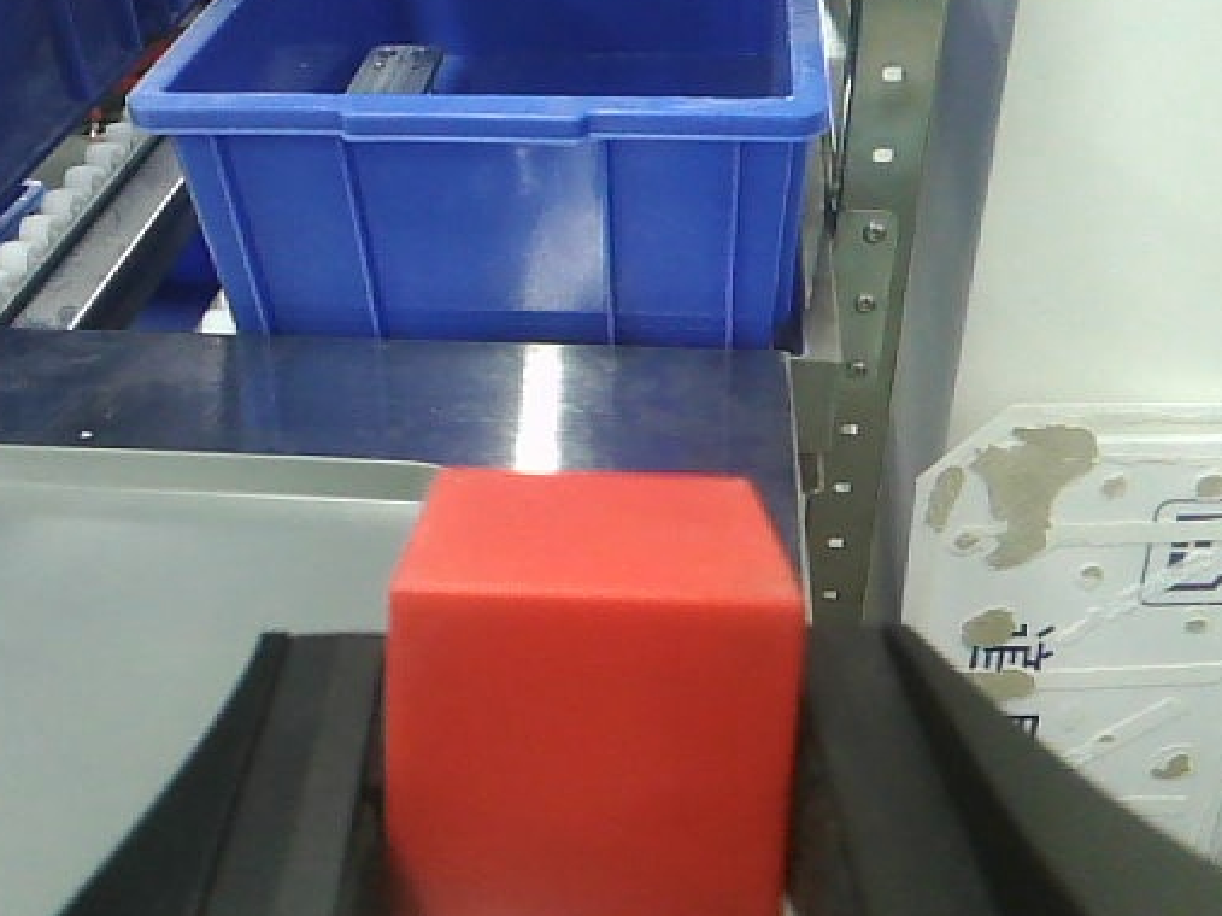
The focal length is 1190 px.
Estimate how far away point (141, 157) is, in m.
0.881
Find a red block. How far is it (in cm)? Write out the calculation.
Location: (596, 649)
Edge pixels: (387, 703), (794, 723)
Apparent size = √((794 − 387)² + (723 − 703)²) = 407 px
Real size ≈ 3.3 cm
Depth = focal length × real size ÷ apparent size = 1190 × 3.3 ÷ 407 = 9.6 cm
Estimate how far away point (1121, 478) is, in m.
0.927
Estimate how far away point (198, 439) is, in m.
0.589
